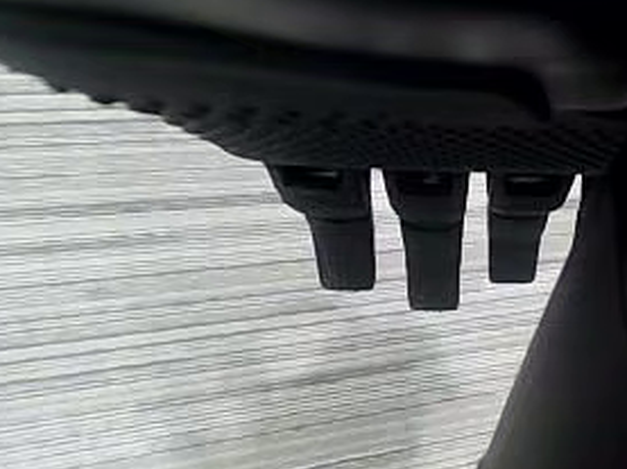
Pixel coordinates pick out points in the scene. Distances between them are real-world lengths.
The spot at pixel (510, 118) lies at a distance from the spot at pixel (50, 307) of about 57.1 centimeters.
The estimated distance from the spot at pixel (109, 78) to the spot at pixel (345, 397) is 51.3 centimeters.
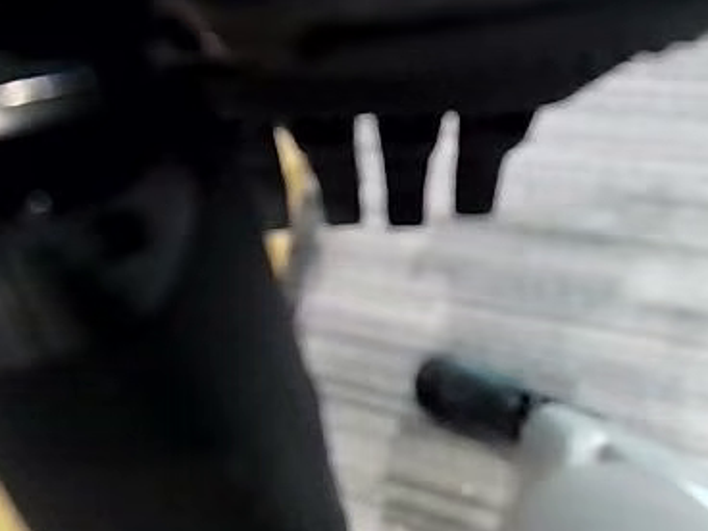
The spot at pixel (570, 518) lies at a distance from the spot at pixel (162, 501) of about 18.3 centimeters.
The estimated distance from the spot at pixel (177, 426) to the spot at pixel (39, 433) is 1.4 centimeters.
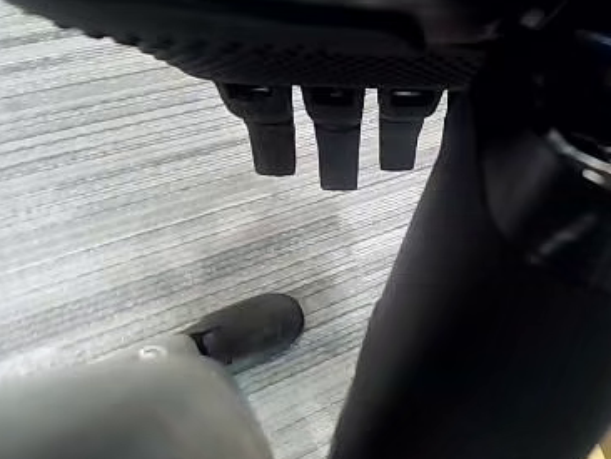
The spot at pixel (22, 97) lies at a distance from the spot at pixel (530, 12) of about 60.3 centimeters.
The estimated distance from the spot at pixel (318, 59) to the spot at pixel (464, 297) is 4.1 centimeters.
